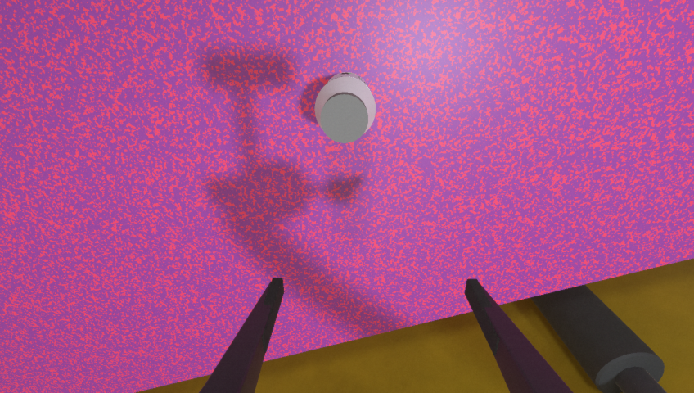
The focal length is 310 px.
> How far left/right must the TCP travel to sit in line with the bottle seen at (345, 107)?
15 mm to the left
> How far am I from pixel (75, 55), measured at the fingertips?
~349 mm
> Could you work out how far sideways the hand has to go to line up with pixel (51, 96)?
308 mm to the left
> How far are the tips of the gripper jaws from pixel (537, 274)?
~332 mm
